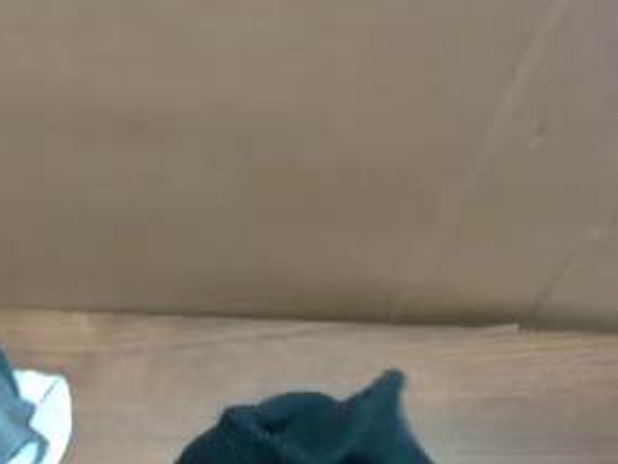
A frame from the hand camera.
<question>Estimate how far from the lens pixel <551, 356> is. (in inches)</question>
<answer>Pixel <551, 356> sits about 28.9in away.</answer>
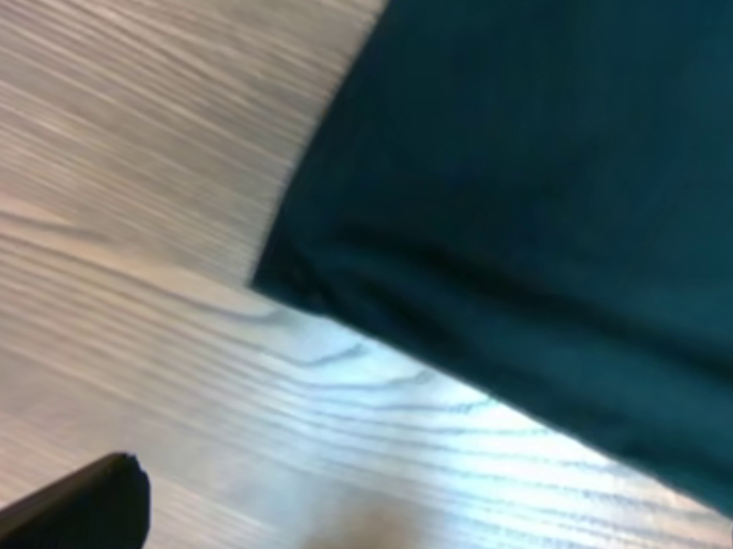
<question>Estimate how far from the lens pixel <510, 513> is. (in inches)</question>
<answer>Pixel <510, 513> sits about 11.3in away.</answer>
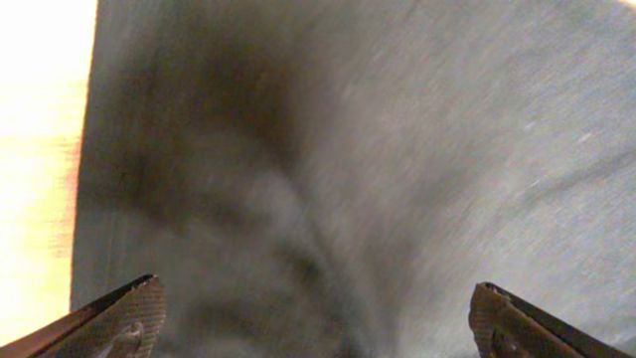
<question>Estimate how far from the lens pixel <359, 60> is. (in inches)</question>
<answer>Pixel <359, 60> sits about 4.4in away.</answer>
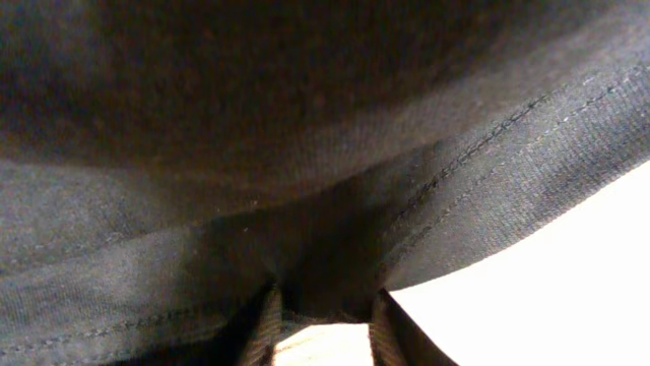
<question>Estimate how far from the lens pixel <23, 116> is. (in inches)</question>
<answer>Pixel <23, 116> sits about 2.6in away.</answer>
